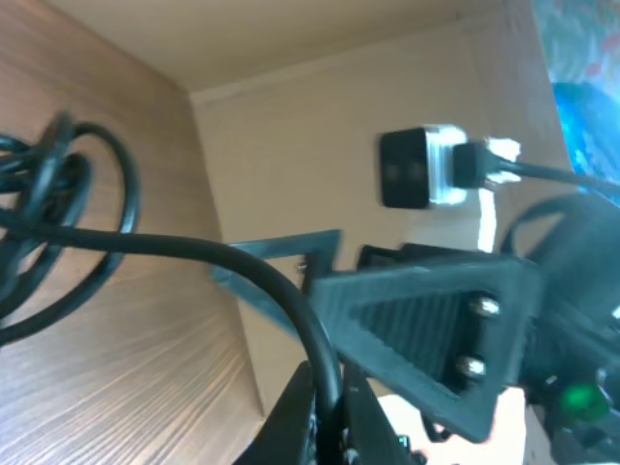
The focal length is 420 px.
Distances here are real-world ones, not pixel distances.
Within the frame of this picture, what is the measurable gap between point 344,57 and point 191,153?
39.3 cm

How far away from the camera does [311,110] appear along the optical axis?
3.076 ft

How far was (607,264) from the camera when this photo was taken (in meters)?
0.20

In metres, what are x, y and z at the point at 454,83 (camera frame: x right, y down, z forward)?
(0.309, -0.320, 0.880)

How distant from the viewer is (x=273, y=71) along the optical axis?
0.95 meters

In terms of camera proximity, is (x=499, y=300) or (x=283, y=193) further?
(x=283, y=193)

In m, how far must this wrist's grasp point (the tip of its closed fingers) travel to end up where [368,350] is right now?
0.04

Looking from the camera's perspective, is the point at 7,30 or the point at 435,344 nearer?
the point at 435,344

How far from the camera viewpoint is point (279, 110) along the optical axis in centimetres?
95.0

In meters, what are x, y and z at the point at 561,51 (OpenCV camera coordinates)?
(1.364, -0.987, 2.185)

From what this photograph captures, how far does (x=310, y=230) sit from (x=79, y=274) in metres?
0.52

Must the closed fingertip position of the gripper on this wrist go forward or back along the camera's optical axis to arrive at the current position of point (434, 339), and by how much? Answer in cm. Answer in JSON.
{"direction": "forward", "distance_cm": 4.2}

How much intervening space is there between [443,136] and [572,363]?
152 millimetres

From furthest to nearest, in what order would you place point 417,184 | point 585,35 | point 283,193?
point 585,35, point 283,193, point 417,184

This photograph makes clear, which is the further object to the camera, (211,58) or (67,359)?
(211,58)

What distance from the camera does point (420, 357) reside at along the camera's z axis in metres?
0.14

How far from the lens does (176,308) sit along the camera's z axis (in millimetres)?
725

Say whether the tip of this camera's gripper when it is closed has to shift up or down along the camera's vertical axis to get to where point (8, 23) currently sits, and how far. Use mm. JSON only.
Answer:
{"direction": "up", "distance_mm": 278}

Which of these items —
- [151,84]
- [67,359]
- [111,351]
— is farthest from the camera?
[151,84]

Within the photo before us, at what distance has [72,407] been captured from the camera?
1.543 ft

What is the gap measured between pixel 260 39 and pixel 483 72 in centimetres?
46.9

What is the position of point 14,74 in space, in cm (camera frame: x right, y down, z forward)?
(-33.9, -18.2, 49.6)

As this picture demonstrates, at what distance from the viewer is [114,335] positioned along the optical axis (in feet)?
1.83

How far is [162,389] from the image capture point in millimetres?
634

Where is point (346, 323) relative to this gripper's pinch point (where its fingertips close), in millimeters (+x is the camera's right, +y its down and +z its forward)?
(7, -7, 31)

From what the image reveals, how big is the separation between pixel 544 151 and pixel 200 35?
718 millimetres

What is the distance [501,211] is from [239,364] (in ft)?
2.15
